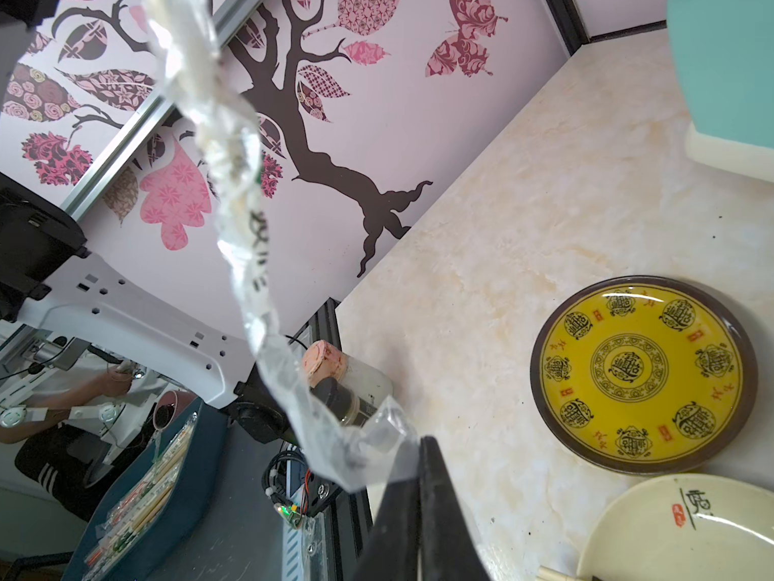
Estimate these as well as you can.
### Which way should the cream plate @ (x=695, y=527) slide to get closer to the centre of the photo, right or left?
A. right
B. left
B

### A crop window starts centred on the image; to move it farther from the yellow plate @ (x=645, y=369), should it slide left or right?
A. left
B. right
A

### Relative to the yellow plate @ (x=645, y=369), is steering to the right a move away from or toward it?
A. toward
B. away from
A

